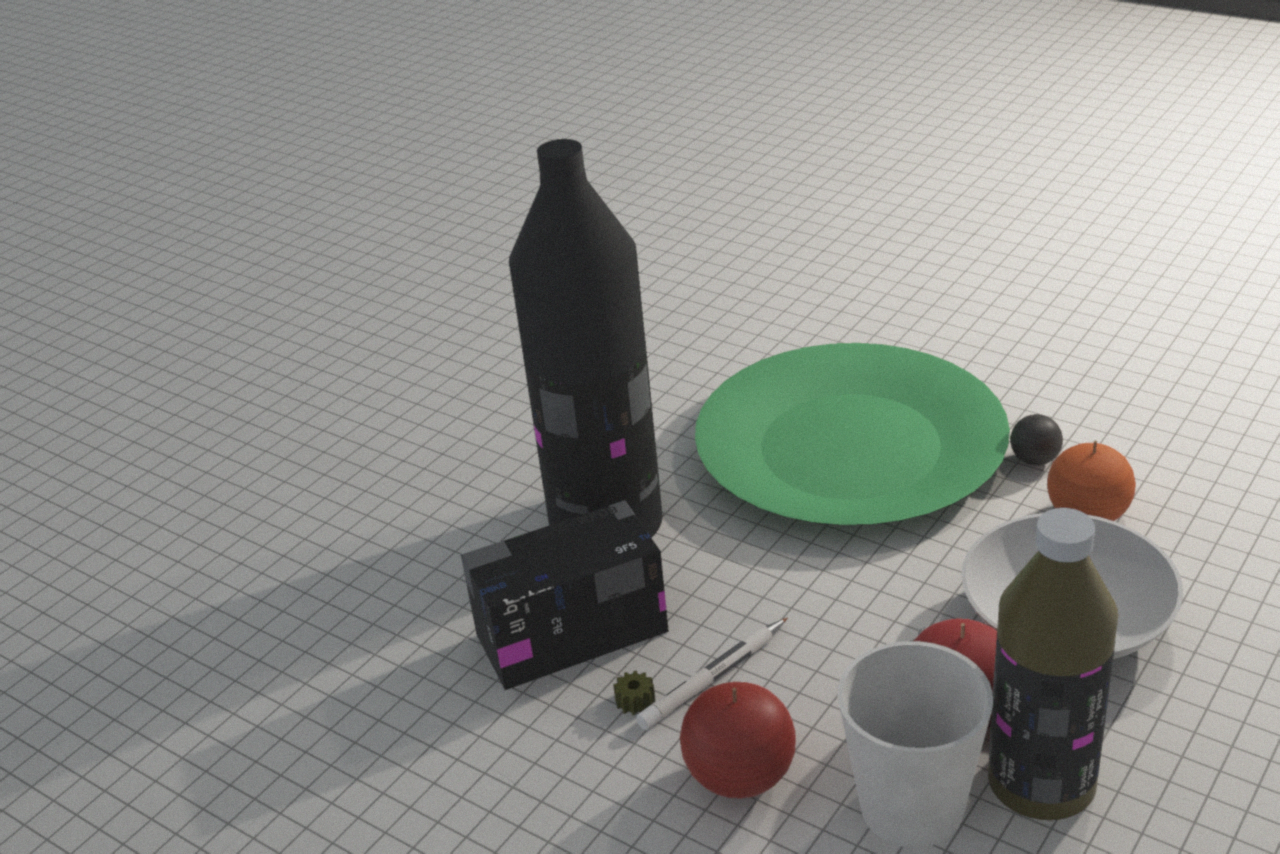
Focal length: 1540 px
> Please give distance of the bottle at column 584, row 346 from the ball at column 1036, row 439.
About 36.7 cm apart.
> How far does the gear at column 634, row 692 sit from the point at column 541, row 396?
Roughly 21.8 cm.
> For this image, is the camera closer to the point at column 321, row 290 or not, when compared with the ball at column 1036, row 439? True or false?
false
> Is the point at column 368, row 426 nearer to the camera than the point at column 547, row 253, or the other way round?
Going with the point at column 547, row 253.
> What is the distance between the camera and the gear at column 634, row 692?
Somewhere near 101.1 cm.
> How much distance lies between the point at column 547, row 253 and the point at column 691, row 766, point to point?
About 34.3 cm.
